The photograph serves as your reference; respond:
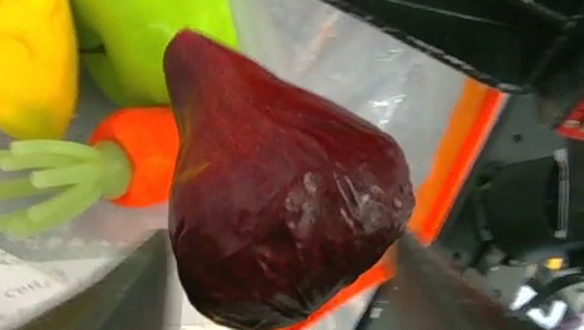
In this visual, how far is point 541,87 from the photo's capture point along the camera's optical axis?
0.145 metres

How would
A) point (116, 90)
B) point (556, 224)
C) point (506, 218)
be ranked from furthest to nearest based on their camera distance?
1. point (506, 218)
2. point (556, 224)
3. point (116, 90)

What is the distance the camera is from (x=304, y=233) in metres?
0.120

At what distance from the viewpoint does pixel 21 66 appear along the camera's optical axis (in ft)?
0.822

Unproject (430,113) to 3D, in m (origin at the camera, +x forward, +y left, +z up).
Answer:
(0.424, -0.090, 0.034)

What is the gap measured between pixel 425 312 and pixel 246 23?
0.284 meters

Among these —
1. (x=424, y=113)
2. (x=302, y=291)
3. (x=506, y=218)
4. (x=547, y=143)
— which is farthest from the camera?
(x=547, y=143)

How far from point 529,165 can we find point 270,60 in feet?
0.545

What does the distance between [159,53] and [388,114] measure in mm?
179

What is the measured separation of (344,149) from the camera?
0.410ft

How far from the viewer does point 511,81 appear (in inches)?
5.79

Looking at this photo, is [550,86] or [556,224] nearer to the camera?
[550,86]

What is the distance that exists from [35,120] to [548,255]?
29.6cm

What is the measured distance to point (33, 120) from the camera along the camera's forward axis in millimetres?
261

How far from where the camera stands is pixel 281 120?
0.423 feet

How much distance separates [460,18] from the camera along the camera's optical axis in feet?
0.470

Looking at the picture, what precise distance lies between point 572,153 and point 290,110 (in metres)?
0.250

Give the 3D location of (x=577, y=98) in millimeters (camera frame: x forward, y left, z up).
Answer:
(130, -57, 13)

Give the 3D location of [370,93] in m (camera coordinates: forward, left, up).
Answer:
(0.404, -0.048, 0.044)

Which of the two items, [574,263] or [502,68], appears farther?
[574,263]

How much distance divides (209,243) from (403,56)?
321 mm

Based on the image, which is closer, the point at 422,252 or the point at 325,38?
the point at 422,252

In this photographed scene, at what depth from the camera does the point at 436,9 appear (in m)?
0.144
